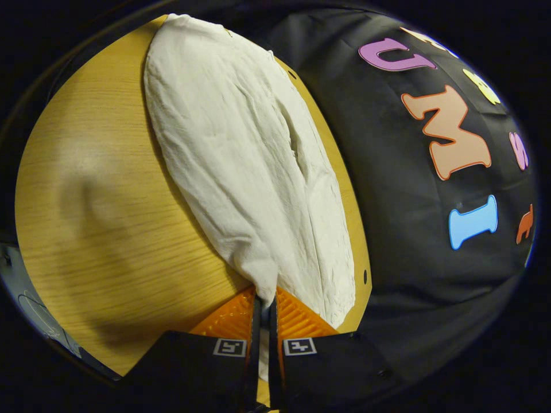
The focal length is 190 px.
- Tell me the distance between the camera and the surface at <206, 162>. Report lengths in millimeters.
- 118 mm
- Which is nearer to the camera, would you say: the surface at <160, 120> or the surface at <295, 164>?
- the surface at <160, 120>
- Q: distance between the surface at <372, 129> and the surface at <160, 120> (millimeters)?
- 678 mm
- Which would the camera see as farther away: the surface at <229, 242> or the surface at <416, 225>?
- the surface at <416, 225>
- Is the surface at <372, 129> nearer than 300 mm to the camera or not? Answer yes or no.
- no
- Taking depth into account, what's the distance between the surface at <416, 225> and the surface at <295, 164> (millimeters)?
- 590 mm
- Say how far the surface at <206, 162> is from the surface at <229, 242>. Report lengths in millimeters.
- 65 mm
